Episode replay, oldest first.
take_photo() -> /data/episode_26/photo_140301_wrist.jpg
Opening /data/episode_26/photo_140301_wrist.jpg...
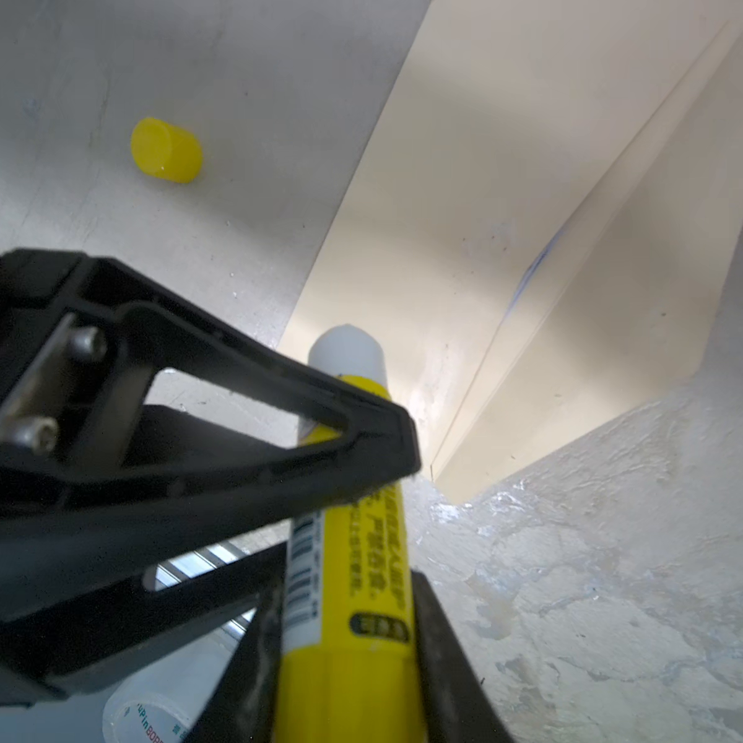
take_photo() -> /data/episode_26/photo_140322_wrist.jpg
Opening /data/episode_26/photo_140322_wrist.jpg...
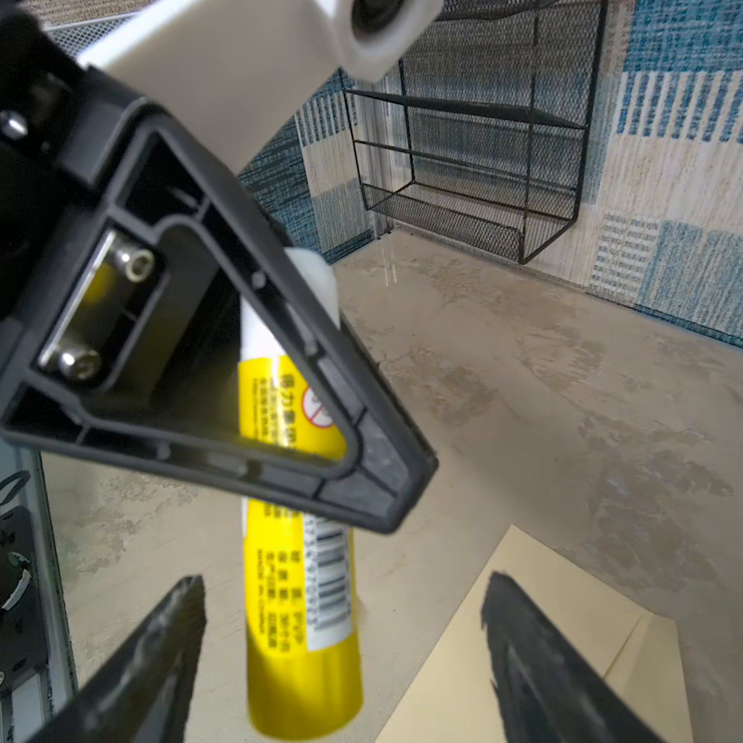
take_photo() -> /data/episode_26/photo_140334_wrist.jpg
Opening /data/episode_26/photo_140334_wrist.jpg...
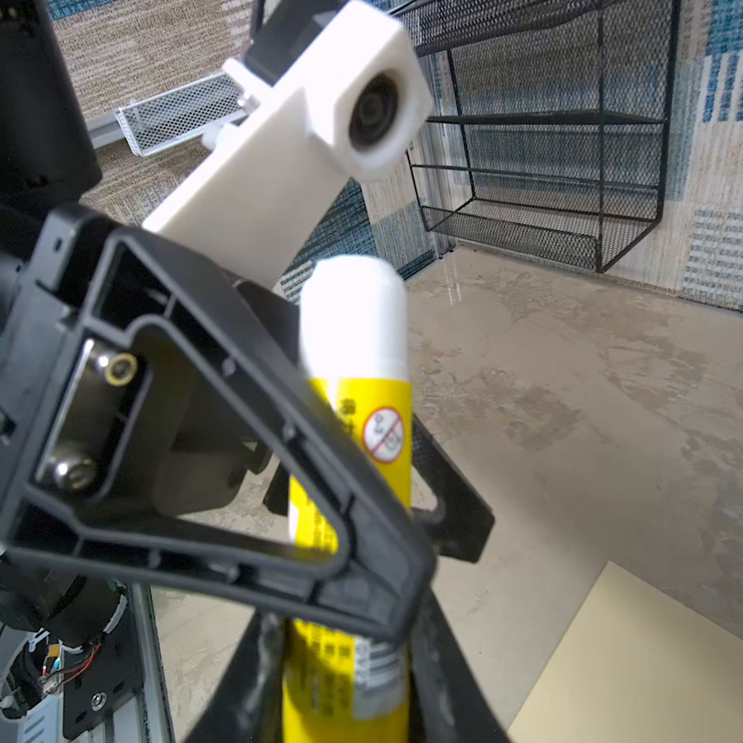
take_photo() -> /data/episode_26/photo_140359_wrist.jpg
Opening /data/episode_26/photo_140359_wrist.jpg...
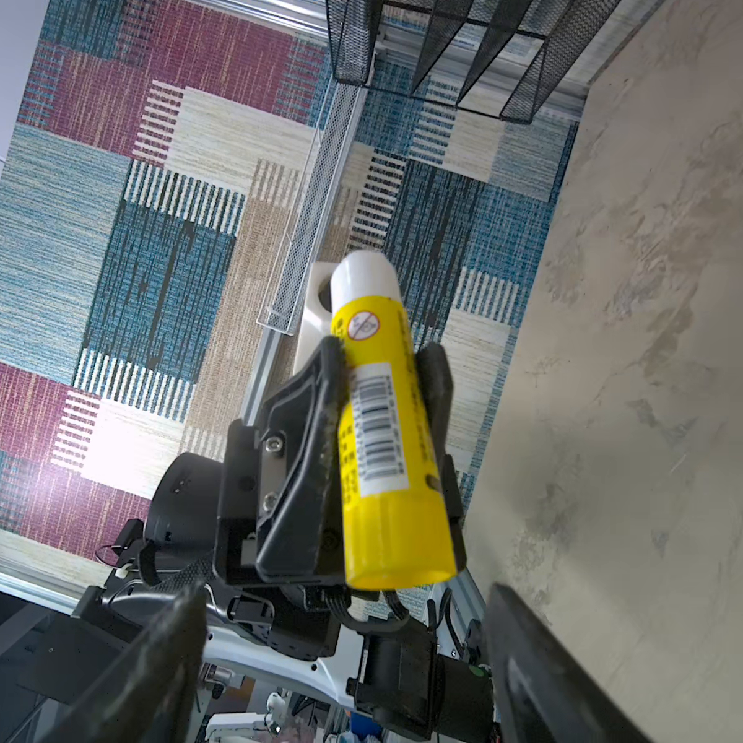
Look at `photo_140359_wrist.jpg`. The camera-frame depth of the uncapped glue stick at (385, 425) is 0.103 m.
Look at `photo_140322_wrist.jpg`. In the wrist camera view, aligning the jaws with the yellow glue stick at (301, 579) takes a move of 0.008 m to the left and 0.017 m up.
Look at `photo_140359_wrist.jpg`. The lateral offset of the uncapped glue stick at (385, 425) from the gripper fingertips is 0.011 m to the right.
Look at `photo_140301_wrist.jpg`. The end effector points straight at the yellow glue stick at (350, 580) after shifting 0.002 m to the right and 0.021 m up.
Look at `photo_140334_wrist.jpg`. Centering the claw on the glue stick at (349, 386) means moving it 0.002 m to the right and 0.048 m up.
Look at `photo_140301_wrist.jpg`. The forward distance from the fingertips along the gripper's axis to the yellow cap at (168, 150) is 0.166 m.
